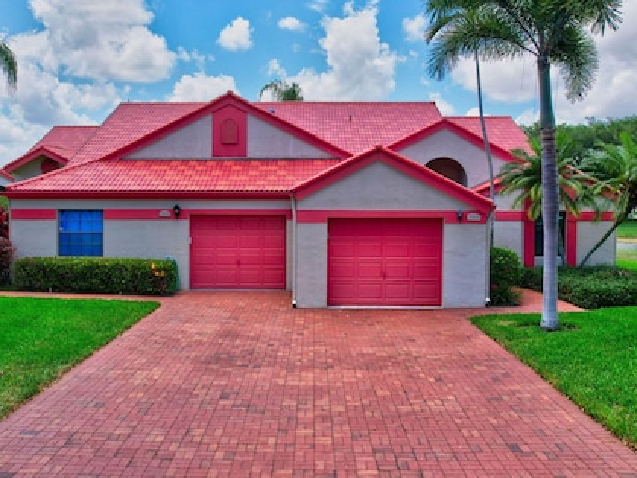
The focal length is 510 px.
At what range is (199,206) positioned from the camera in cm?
1491

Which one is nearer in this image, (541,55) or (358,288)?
(541,55)

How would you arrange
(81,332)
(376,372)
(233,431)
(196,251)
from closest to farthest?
(233,431) < (376,372) < (81,332) < (196,251)

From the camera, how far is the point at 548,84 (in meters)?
10.8

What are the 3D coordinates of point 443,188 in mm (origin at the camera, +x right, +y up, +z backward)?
(3180, 1329, -13319)

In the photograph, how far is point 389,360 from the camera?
30.0ft

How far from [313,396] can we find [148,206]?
9.60 meters

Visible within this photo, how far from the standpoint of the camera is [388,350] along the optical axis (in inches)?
382

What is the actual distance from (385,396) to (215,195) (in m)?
9.01

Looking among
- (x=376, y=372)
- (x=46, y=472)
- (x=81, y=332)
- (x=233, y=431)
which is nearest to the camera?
(x=46, y=472)

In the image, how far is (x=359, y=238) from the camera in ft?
44.7

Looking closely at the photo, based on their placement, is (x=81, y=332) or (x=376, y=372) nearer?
(x=376, y=372)

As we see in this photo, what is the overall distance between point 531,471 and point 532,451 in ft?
1.51

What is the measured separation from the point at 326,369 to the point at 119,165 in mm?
11352

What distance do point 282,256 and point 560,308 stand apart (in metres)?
7.59

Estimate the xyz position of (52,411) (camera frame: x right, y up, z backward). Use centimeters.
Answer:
(-344, -222, -657)

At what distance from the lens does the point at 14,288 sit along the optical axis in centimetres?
1465

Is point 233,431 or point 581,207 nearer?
point 233,431

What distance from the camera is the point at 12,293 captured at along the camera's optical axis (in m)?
14.1

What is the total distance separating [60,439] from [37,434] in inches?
13.0

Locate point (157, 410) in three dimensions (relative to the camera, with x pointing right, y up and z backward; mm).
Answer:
(-2116, -2225, -6729)

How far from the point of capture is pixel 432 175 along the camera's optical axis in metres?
13.3

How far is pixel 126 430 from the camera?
20.1 feet
